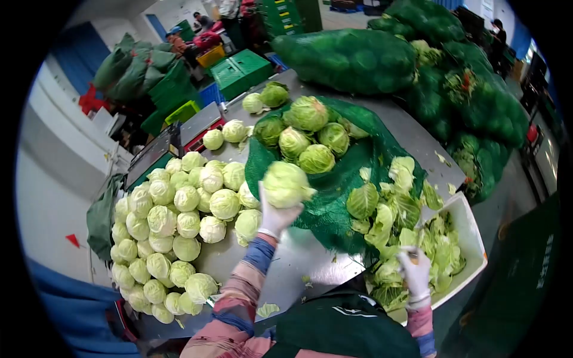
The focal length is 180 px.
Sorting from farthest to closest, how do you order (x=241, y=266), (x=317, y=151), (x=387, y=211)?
(x=317, y=151)
(x=387, y=211)
(x=241, y=266)

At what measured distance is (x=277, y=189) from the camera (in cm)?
42.6

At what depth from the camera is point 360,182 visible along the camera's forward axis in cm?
70.2

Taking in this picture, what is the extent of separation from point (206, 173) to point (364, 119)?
0.674 meters

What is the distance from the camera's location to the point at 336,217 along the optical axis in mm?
657

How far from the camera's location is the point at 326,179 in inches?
29.22

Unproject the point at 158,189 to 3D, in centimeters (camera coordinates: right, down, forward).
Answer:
(-55.6, 2.8, 59.8)

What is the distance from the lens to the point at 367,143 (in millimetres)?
722

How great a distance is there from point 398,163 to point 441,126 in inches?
19.26

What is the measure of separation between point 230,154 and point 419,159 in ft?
3.089

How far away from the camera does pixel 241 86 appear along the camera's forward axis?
3.901 feet

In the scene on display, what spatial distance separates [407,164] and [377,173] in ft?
0.436

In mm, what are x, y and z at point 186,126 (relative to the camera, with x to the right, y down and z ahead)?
(-714, -373, 1026)

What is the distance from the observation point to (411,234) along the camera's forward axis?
534 mm

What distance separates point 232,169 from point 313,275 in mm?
521

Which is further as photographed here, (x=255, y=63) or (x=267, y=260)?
(x=255, y=63)

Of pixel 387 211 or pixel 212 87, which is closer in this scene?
pixel 387 211

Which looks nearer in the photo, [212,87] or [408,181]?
[408,181]

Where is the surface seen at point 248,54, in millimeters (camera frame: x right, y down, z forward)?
(-419, -1168, 1332)

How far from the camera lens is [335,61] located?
75.4cm

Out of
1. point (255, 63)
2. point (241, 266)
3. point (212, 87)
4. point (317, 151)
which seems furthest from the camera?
point (212, 87)

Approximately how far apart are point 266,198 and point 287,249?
0.282 m

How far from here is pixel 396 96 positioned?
88.2cm
